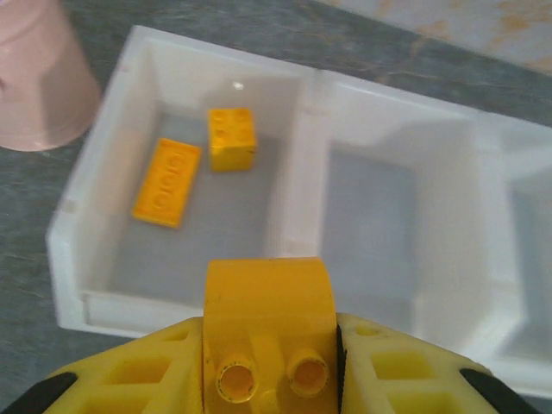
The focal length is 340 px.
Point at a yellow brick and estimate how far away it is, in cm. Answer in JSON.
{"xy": [271, 325], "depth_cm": 8.0}
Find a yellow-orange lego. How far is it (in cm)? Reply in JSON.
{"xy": [161, 198], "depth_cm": 23.9}
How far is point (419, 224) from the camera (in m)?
0.28
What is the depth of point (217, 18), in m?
0.33
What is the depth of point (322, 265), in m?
0.09
